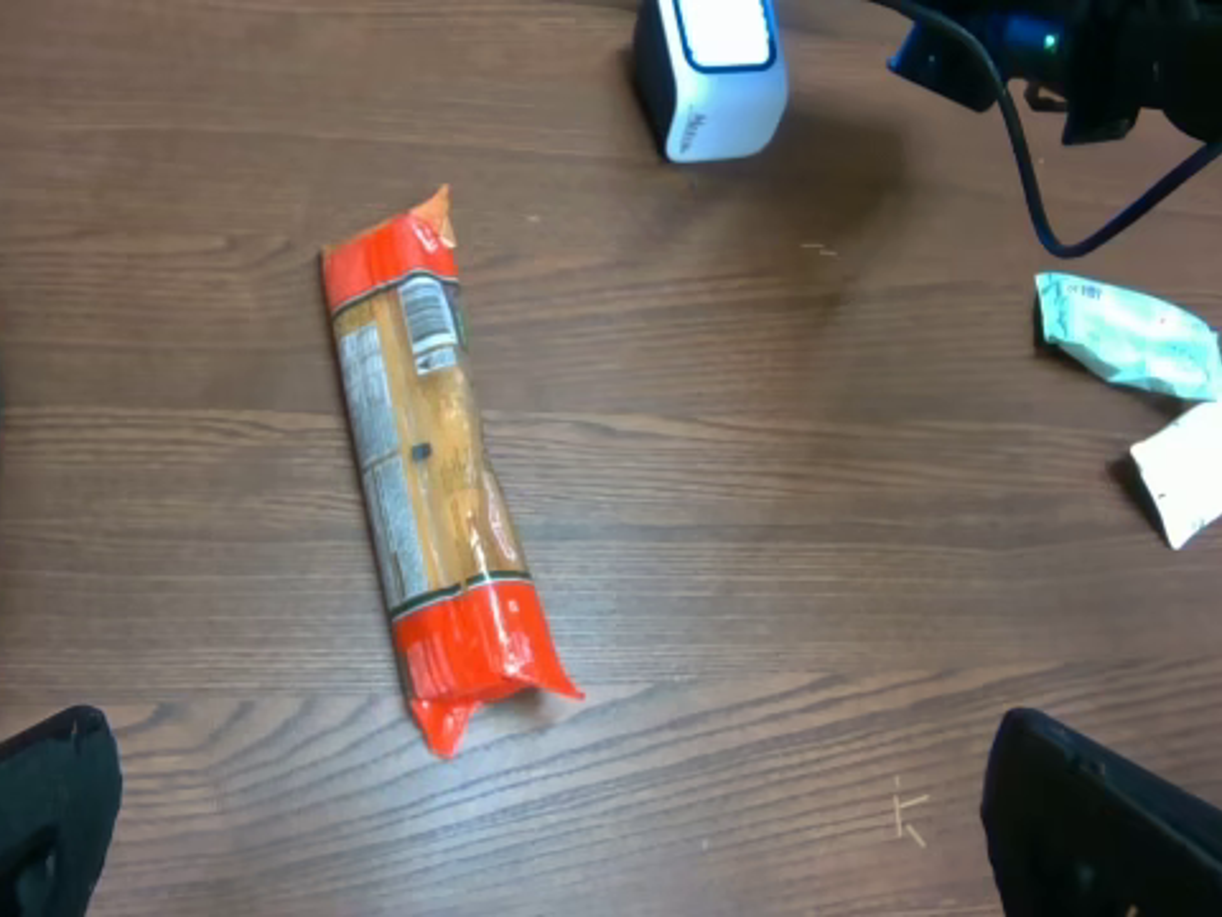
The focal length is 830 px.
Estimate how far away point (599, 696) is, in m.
0.441
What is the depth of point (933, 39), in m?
0.428
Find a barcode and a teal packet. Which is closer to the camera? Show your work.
Barcode: pixel (423, 296), depth ≈ 45.6 cm
Teal packet: pixel (1126, 332), depth ≈ 58.4 cm
Depths: 45.6 < 58.4
Closer: barcode
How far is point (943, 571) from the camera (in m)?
0.511
